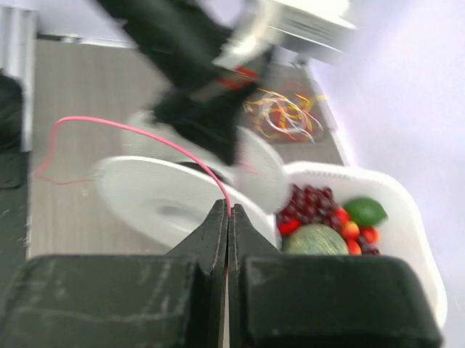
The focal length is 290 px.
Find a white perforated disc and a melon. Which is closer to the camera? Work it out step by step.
White perforated disc: pixel (163, 199), depth: about 25.9 cm
Melon: pixel (315, 238), depth: about 49.0 cm
Comparison: 25.9 < 49.0
Answer: white perforated disc
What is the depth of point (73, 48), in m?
0.609
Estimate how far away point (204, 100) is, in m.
0.198
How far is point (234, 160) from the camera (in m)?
0.277
